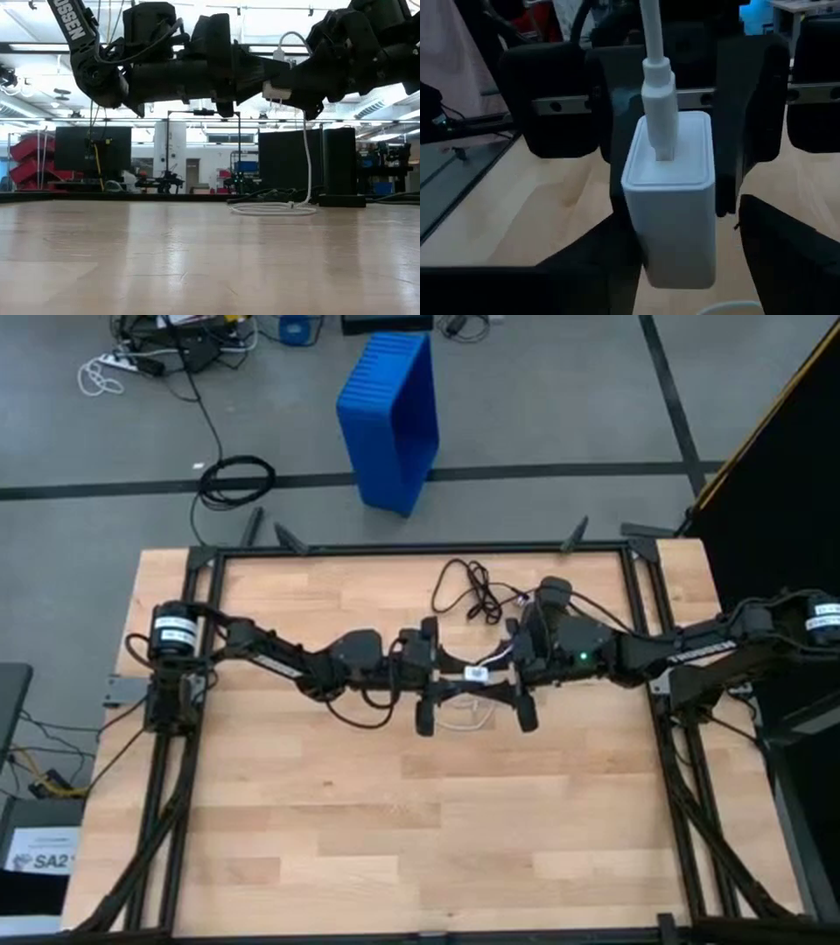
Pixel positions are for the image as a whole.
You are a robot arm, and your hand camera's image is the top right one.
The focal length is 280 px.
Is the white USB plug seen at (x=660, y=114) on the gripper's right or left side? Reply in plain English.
I'm going with left.
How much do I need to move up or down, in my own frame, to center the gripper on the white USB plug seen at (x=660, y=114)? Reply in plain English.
Estimate: 1.6 in up.
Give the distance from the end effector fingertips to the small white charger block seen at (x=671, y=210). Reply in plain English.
About 1.4 in.
